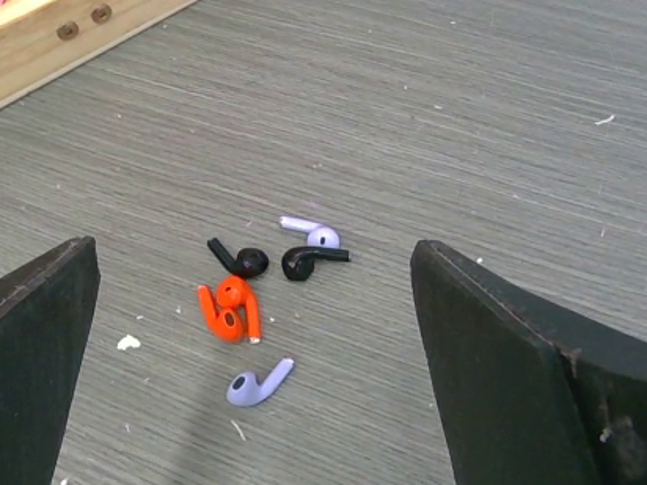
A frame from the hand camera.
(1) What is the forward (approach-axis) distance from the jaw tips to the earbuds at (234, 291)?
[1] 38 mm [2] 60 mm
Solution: [2]
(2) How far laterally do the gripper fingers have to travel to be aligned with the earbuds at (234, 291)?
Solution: Left: 10 mm
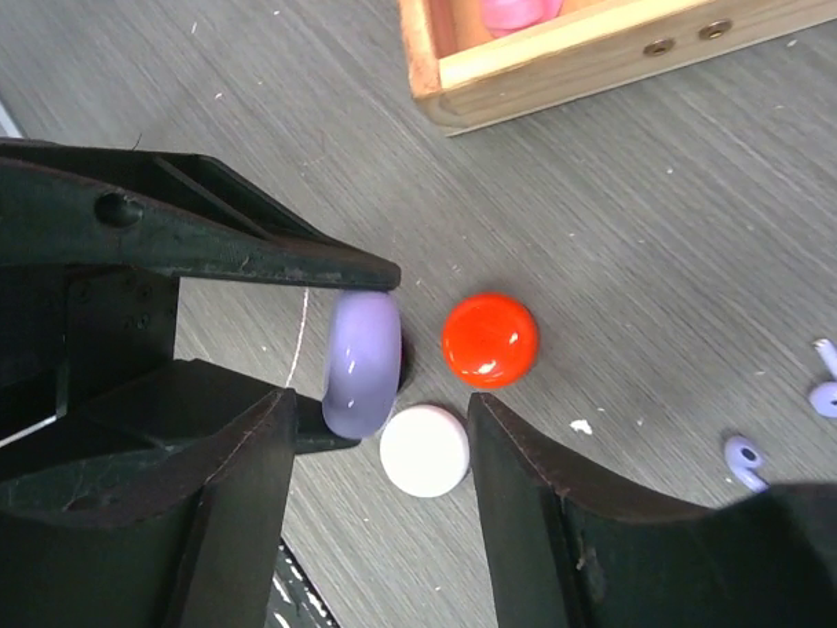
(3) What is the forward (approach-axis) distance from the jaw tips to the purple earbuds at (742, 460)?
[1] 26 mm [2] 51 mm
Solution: [1]
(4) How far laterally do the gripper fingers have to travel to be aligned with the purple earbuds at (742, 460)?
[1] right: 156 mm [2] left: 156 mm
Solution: [1]
